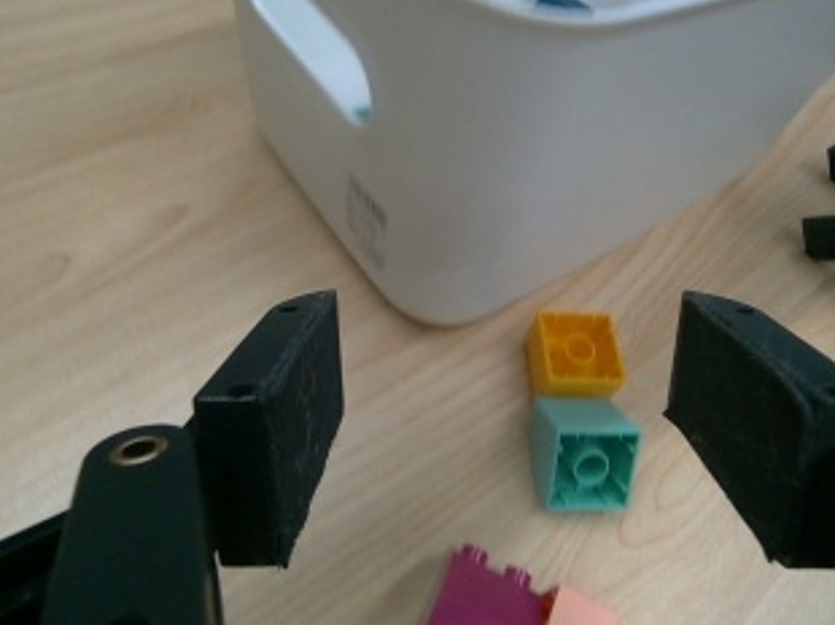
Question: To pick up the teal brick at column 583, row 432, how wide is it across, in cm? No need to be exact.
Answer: Maybe 4 cm.

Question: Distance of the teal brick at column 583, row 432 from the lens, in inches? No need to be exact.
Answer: I'd say 8 in.

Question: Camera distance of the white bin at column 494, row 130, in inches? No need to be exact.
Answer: Somewhere near 6 in.

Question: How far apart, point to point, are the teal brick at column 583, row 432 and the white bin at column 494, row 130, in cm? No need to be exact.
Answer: Roughly 11 cm in a straight line.

